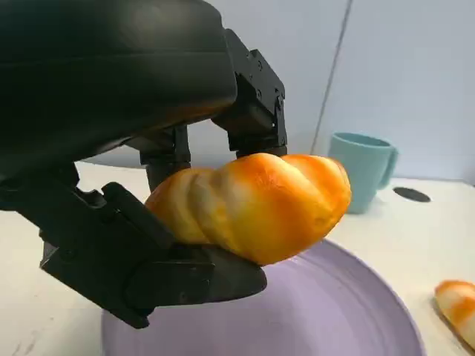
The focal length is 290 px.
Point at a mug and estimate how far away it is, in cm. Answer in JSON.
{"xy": [363, 170], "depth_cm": 36.5}
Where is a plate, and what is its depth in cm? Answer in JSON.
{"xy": [334, 311], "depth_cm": 22.0}
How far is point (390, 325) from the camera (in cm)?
20.3
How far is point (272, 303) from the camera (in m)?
0.219
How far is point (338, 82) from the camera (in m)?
0.455
